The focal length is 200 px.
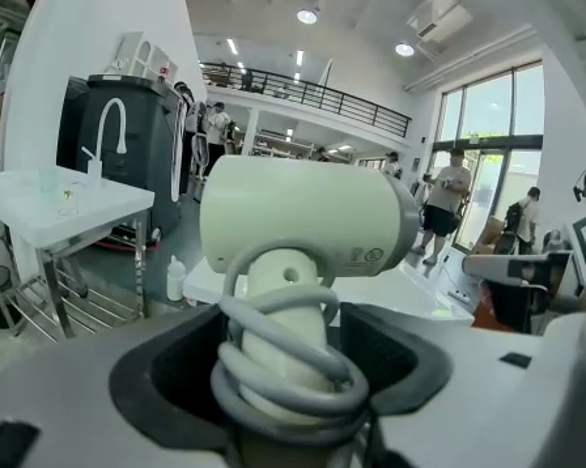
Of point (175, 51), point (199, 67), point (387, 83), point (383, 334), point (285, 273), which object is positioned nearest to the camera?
point (383, 334)

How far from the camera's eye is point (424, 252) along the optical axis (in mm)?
2931

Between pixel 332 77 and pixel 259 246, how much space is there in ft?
24.11

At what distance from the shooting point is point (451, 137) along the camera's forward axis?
14.291ft

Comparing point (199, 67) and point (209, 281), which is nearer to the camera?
point (209, 281)

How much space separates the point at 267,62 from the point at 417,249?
7060 millimetres

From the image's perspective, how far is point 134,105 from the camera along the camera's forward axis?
29.11 inches

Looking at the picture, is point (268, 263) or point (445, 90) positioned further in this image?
point (445, 90)

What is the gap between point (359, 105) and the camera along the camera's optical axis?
544.2 cm

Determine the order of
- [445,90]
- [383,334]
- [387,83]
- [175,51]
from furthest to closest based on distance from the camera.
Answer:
[387,83]
[445,90]
[175,51]
[383,334]

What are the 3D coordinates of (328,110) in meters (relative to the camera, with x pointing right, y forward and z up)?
(1.182, 5.496, 3.905)

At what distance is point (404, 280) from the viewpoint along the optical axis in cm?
60.2

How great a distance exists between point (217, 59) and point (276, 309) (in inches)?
324.56

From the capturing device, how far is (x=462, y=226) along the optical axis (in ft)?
13.09

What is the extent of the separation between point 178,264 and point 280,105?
6016 millimetres

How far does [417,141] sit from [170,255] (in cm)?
710.5

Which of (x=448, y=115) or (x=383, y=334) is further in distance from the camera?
(x=448, y=115)

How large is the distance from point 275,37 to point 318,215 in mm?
7671

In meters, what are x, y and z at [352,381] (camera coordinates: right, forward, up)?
(0.028, 0.083, -0.071)

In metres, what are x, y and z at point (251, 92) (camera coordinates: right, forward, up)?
(-1.295, 5.221, 4.483)

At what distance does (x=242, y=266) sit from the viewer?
10.3 centimetres

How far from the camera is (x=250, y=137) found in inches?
214.99

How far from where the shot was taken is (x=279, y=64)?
17.092 ft
